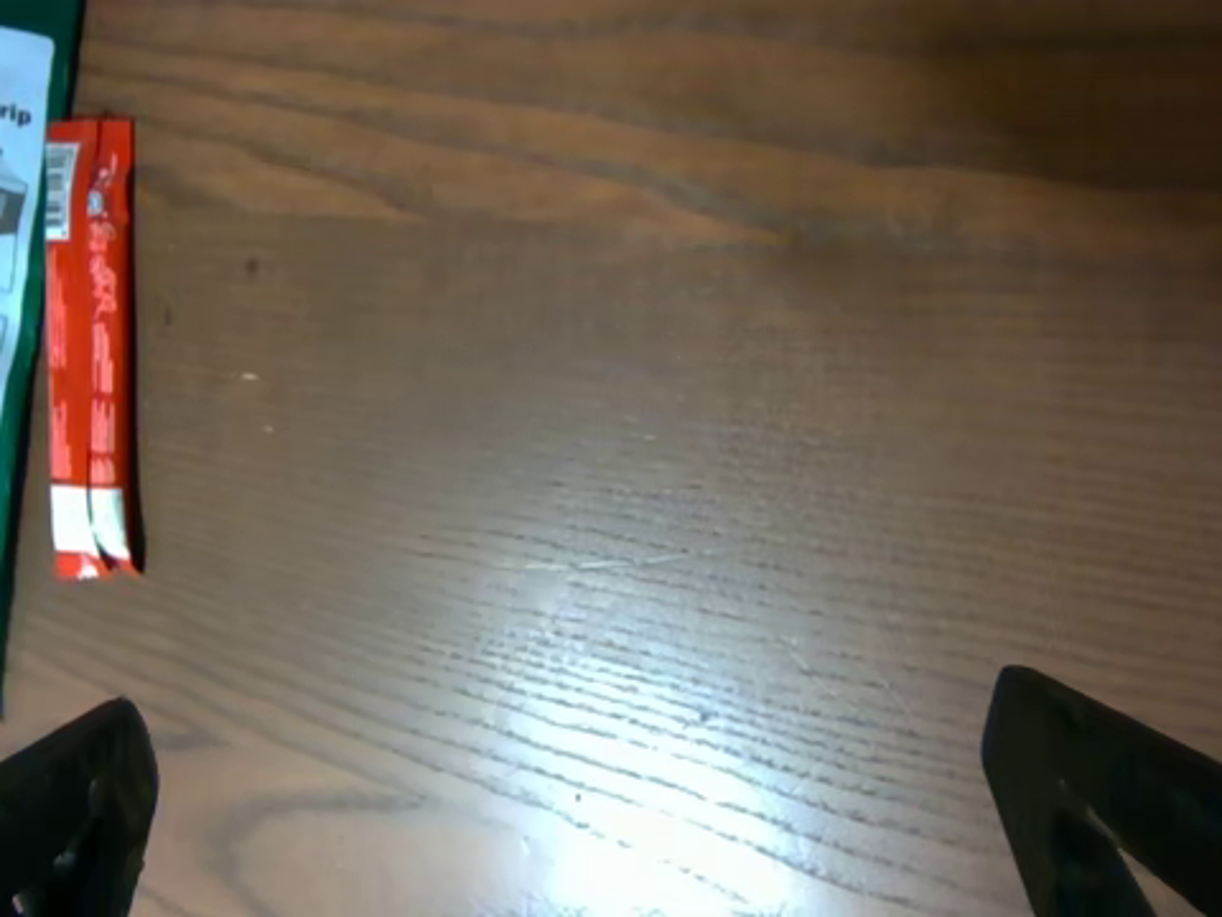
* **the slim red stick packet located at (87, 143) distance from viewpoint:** 27 cm
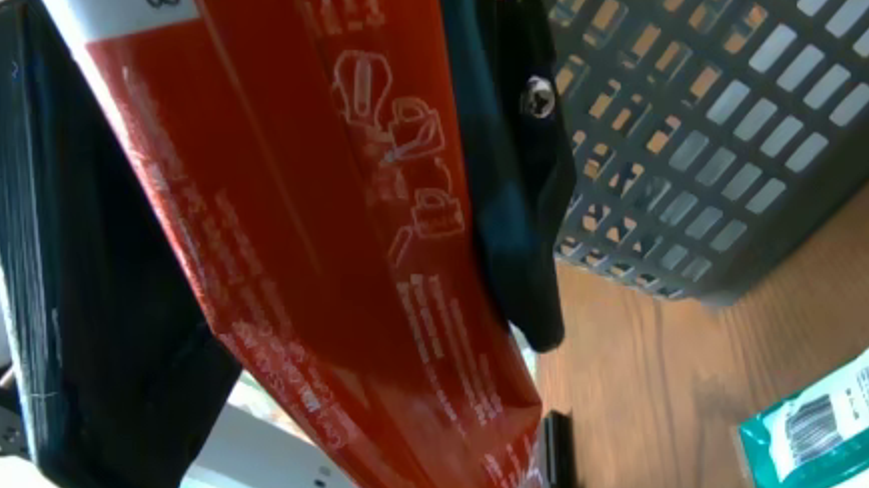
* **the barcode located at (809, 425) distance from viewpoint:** 37 cm
